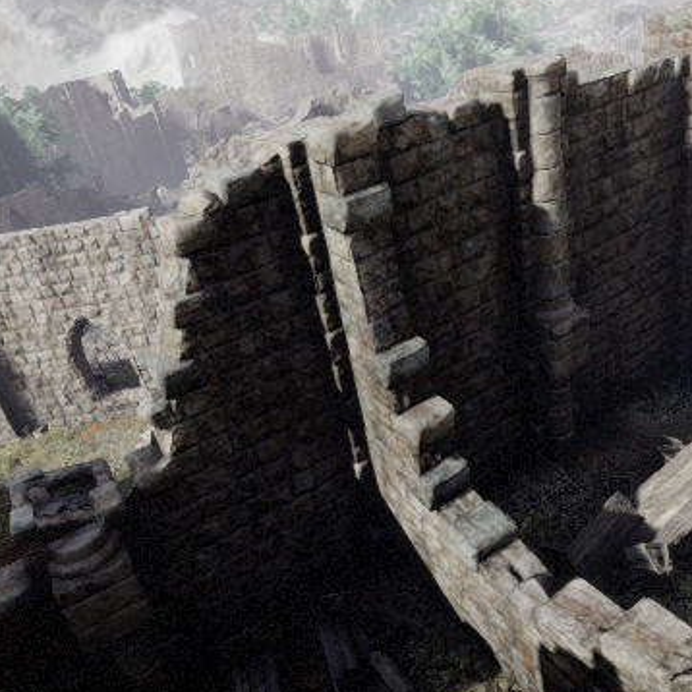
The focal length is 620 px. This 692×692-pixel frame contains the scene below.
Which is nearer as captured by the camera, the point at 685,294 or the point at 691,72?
the point at 691,72

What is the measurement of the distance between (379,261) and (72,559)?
591 cm

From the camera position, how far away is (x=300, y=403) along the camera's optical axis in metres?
10.6

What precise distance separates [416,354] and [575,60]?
30131mm

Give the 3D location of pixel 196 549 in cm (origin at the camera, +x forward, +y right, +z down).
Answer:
(1054, -243, 331)

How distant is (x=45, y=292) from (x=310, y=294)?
1237cm

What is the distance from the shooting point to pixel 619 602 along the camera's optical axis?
33.6 ft

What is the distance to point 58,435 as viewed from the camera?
21.0 meters

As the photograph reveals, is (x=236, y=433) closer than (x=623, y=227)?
Yes

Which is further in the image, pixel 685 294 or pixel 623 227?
pixel 685 294

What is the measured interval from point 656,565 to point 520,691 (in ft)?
9.63

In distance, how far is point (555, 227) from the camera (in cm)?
1125

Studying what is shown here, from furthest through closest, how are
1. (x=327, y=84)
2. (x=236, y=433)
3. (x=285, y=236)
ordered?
(x=327, y=84), (x=236, y=433), (x=285, y=236)

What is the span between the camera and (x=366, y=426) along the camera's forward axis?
10.9 meters

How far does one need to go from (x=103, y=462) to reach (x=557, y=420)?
904 centimetres

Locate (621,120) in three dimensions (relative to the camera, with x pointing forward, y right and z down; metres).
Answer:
(11.96, 5.58, -4.58)

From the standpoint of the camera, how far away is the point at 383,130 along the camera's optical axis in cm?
961

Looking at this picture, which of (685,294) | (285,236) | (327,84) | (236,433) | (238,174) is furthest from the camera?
(327,84)

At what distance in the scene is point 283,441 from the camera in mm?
10656

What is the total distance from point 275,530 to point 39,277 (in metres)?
12.1

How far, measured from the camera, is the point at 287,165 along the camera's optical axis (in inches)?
349

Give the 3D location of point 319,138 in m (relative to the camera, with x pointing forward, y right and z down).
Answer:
(8.21, -0.34, -2.81)

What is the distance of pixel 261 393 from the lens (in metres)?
10.1
